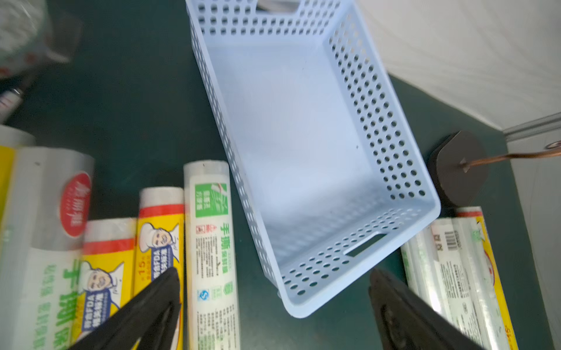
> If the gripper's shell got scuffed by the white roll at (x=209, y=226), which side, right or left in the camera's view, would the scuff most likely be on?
Left
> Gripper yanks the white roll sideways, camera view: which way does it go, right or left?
Right
